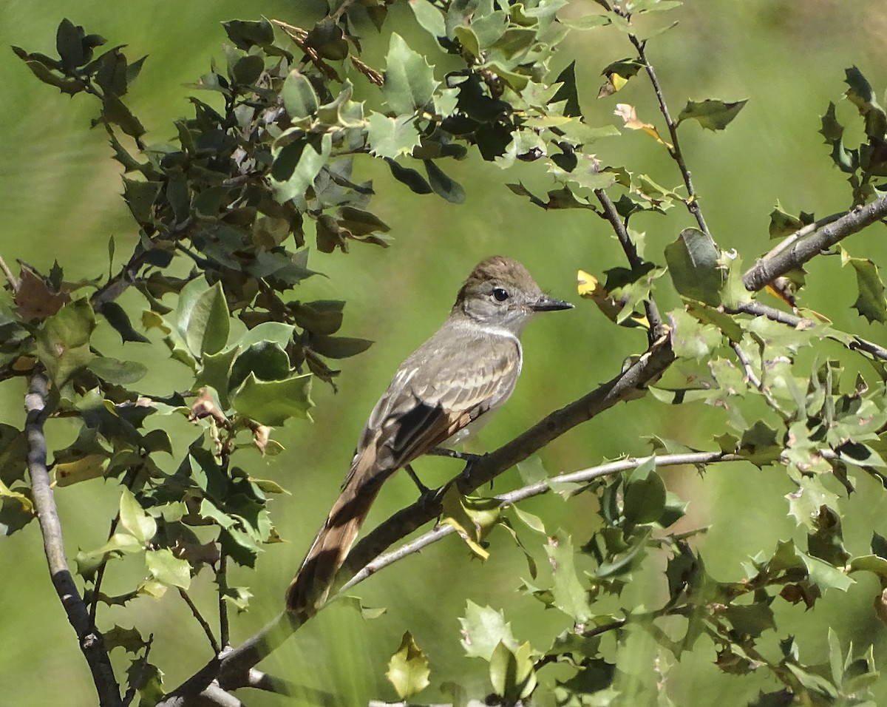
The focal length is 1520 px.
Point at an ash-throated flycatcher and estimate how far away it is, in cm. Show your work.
Location: (427, 407)
Endpoints: (287, 604), (526, 271)
Span in the image = √((526 - 287)² + (604 - 271)²) = 410 px
Physical span ≈ 18.0 cm
Depth = focal length · physical span / span in the image = 1520 · 18.0 / 410 = 66.7 cm
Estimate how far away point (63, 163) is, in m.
0.55
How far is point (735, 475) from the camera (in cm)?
54.4
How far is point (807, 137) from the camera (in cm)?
60.5
